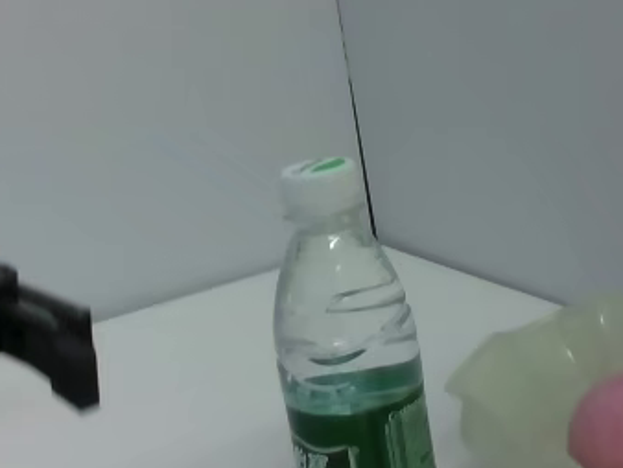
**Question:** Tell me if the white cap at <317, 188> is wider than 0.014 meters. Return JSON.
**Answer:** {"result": true}

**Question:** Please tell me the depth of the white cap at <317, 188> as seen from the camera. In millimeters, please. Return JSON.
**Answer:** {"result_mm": 437}

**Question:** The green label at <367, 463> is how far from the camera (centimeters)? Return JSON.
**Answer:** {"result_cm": 45.1}

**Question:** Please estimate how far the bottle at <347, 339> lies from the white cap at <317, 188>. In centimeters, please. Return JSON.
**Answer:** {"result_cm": 6.2}

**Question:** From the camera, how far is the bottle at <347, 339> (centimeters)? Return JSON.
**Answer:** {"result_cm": 44.4}

